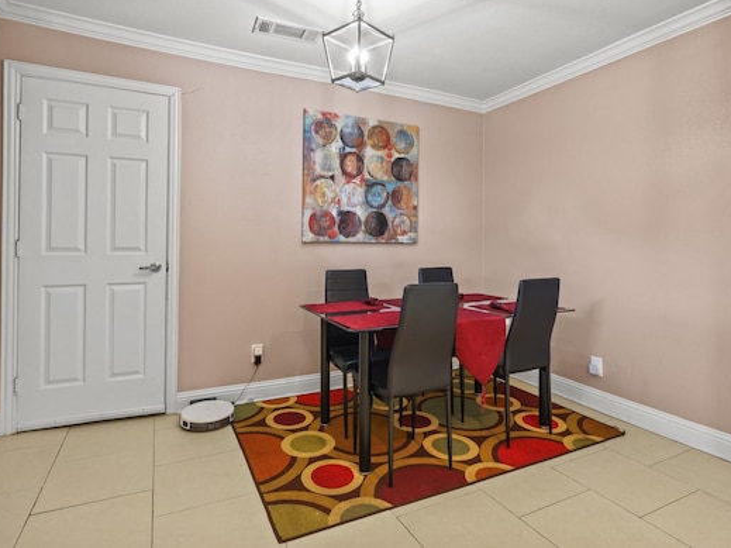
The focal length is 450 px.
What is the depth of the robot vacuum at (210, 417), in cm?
291.8
